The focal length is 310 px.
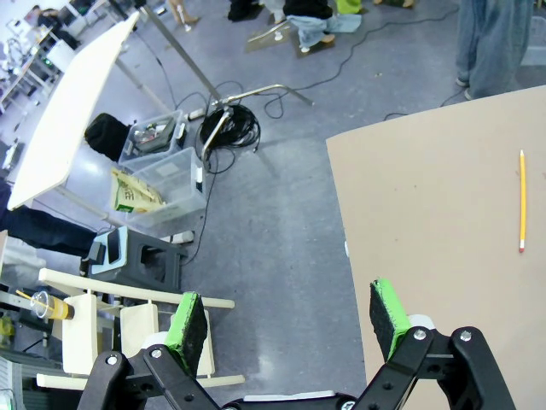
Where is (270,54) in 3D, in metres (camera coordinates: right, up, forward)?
(-0.013, 1.175, 2.151)

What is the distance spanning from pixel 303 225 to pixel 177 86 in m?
1.841

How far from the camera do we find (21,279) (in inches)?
73.43

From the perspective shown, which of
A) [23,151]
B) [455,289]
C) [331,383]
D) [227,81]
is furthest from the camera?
[23,151]

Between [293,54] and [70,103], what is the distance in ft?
5.030

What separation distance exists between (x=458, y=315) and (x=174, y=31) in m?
3.750

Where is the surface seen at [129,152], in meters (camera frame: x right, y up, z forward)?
(-1.077, 0.425, 2.129)

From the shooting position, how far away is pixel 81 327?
0.900 metres

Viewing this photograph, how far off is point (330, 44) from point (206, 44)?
1.275 m

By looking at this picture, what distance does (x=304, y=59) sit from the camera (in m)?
1.984

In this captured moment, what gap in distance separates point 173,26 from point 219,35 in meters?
1.040

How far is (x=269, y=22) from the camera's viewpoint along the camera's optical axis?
2.360 m

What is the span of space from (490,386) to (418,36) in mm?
2238

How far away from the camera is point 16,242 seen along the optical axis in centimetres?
195.7

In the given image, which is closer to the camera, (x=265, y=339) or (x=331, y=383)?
(x=331, y=383)

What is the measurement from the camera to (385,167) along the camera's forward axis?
0.499 m

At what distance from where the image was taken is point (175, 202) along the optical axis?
5.662ft

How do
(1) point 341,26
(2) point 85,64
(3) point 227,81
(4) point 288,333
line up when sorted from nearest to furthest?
(4) point 288,333
(2) point 85,64
(1) point 341,26
(3) point 227,81

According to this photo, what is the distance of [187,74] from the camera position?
2.541 metres

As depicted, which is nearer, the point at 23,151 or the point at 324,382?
the point at 324,382

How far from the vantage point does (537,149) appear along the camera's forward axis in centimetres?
39.5

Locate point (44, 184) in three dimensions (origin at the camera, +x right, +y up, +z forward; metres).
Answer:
(-0.931, 0.102, 1.020)

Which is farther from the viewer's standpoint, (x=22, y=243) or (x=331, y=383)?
(x=22, y=243)
